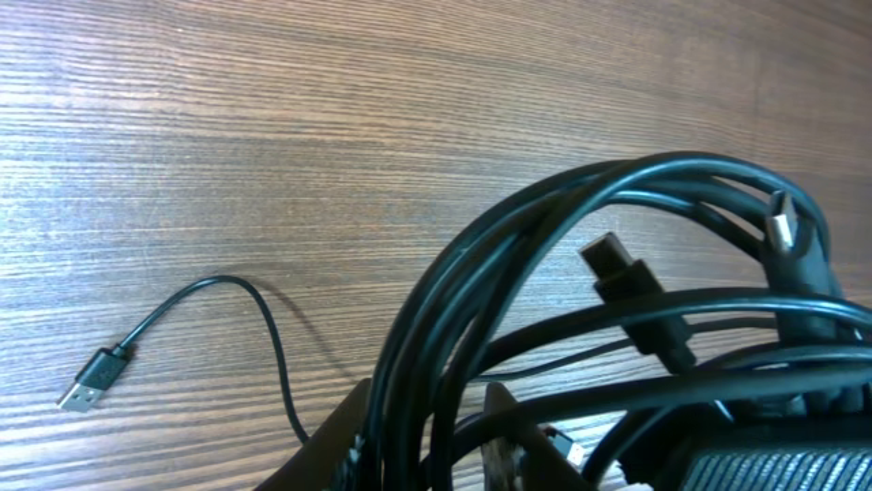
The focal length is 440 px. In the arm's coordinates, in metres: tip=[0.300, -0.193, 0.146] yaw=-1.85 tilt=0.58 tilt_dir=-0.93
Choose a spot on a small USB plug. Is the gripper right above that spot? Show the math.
Small USB plug: pixel (96, 379)
Going straight down, the gripper lands at: (432, 403)
Offset right in the picture ≈ -0.104 m
Offset up in the picture ≈ -0.029 m (as if seen from straight overhead; perspective puts the point's pixel above the landing spot)
Picture right, in the arm's axes = (cos(yaw), sin(yaw)) = (cos(-1.85), sin(-1.85)) = (-0.276, -0.961)
Picture up, in the arm's axes = (-sin(yaw), cos(yaw)) = (0.961, -0.276)
Move = offset right · picture right + offset up · picture up = -0.104 · (-0.276, -0.961) + (-0.029) · (0.961, -0.276) = (0.001, 0.108) m
Target = tip + move = (0.300, -0.193) + (0.001, 0.108) = (0.301, -0.085) m
Length of the move = √(0.001² + 0.108²) = 0.108 m
Lined up (within 0.02 m)? 0.108 ≥ 0.02, so no
